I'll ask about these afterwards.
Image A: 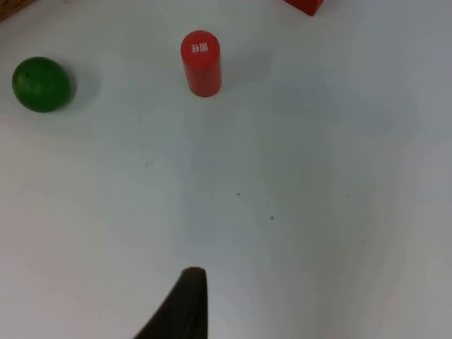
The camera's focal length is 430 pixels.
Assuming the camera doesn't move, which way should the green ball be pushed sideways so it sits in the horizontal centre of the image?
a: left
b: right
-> b
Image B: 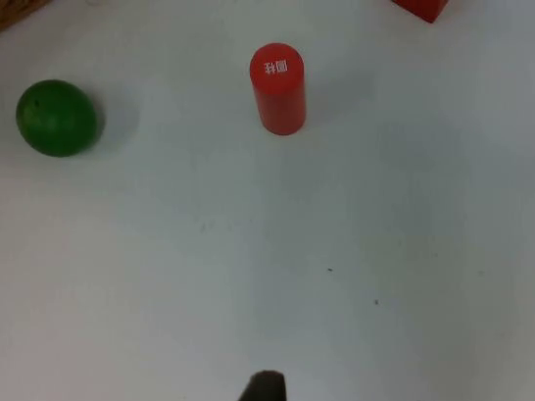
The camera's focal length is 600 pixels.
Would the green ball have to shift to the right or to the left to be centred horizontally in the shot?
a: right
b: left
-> a
